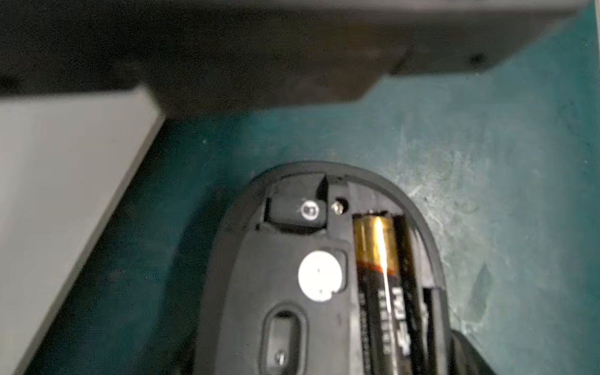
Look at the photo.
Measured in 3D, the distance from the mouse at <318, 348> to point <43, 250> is 76 millimeters.
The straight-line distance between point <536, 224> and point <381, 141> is 66 millimeters.
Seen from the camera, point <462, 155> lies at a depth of 129 millimeters.
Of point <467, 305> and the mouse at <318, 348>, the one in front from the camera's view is the mouse at <318, 348>.
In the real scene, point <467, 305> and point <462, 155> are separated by 51 millimeters, point to point.
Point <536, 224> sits 126 millimeters from the camera.
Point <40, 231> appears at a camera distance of 98 millimeters.
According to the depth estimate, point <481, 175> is 128 millimeters from the camera.
